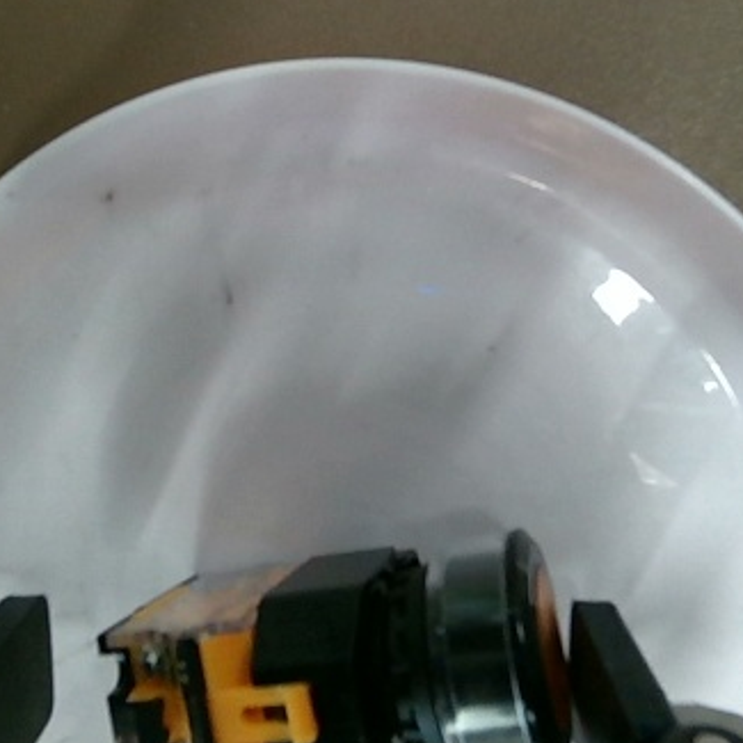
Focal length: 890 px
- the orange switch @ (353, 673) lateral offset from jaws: 0.7 cm to the right.
